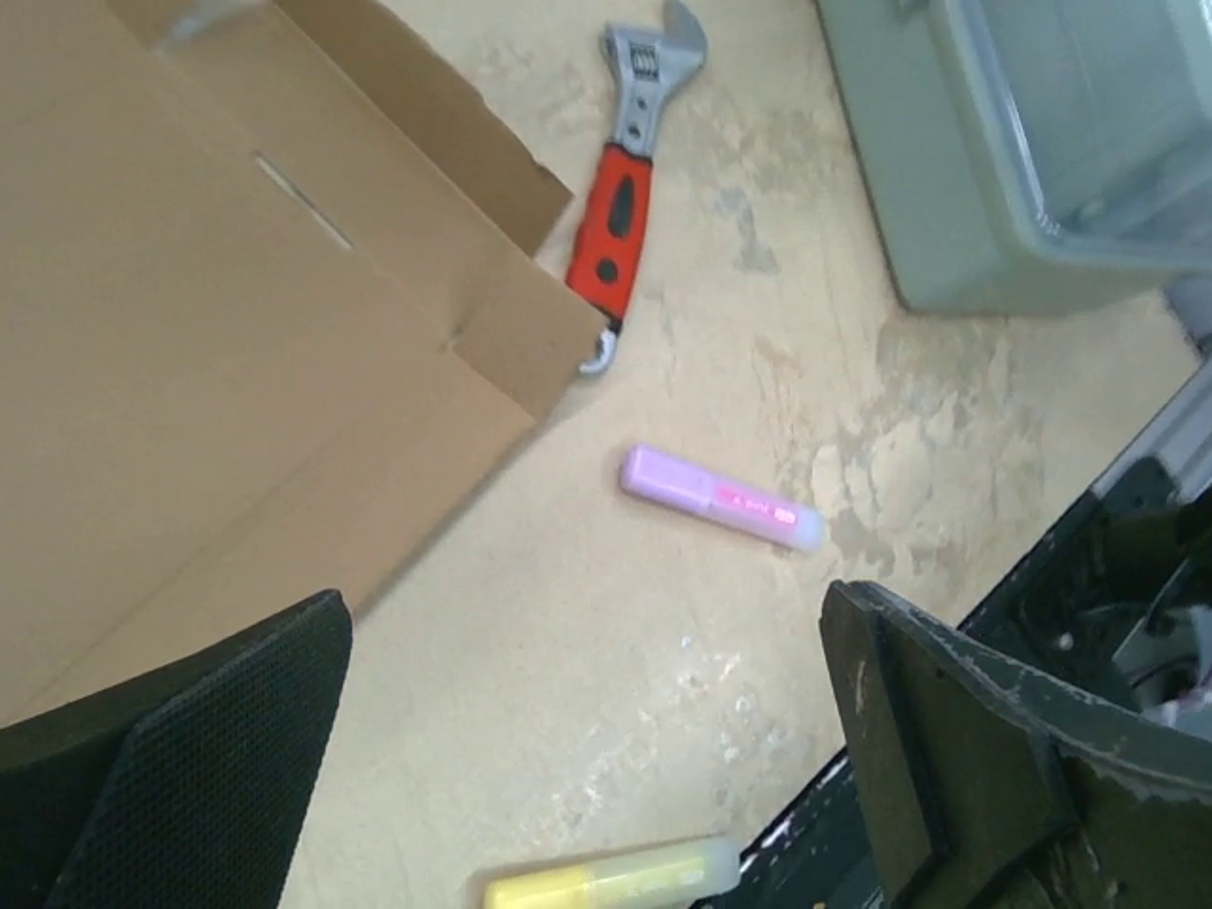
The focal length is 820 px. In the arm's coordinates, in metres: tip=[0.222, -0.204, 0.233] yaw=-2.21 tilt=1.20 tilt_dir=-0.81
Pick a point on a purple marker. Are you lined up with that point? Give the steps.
Purple marker: at (667, 481)
Where the gripper would land if it went straight down: (412, 671)
Error right in the image ~ 0.112 m
Error up in the image ~ 0.092 m
Image right, in the arm's axes = (cos(yaw), sin(yaw)) = (cos(-2.21), sin(-2.21)) = (-0.597, -0.803)
Image up, in the arm's axes = (-sin(yaw), cos(yaw)) = (0.803, -0.597)
Move = error right * image right + error up * image up = 0.112 * (-0.597, -0.803) + 0.092 * (0.803, -0.597) = (0.007, -0.145) m
New position = tip + move = (0.222, -0.204) + (0.007, -0.145) = (0.229, -0.349) m
Length of the move = sqrt(0.007**2 + (-0.145)**2) = 0.145 m
Lined up (within 0.02 m)? 0.145 >= 0.02, so no
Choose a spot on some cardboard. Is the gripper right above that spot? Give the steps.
Cardboard: at (209, 336)
Where the gripper would land if it went straight down: (412, 671)
Error right in the image ~ -0.097 m
Error up in the image ~ 0.134 m
Image right, in the arm's axes = (cos(yaw), sin(yaw)) = (cos(-2.21), sin(-2.21)) = (-0.597, -0.803)
Image up, in the arm's axes = (-sin(yaw), cos(yaw)) = (0.803, -0.597)
Move = error right * image right + error up * image up = -0.097 * (-0.597, -0.803) + 0.134 * (0.803, -0.597) = (0.166, -0.002) m
New position = tip + move = (0.222, -0.204) + (0.166, -0.002) = (0.388, -0.206) m
Length of the move = sqrt(0.166**2 + (-0.002)**2) = 0.166 m
Lined up (within 0.02 m)? 0.166 >= 0.02, so no
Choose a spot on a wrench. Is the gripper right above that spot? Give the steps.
Wrench: at (656, 57)
Where the gripper would land if it went straight down: (412, 671)
Error right in the image ~ 0.106 m
Error up in the image ~ 0.349 m
Image right, in the arm's axes = (cos(yaw), sin(yaw)) = (cos(-2.21), sin(-2.21)) = (-0.597, -0.803)
Image up, in the arm's axes = (-sin(yaw), cos(yaw)) = (0.803, -0.597)
Move = error right * image right + error up * image up = 0.106 * (-0.597, -0.803) + 0.349 * (0.803, -0.597) = (0.217, -0.293) m
New position = tip + move = (0.222, -0.204) + (0.217, -0.293) = (0.439, -0.497) m
Length of the move = sqrt(0.217**2 + (-0.293)**2) = 0.365 m
Lined up (within 0.02 m)? 0.365 >= 0.02, so no
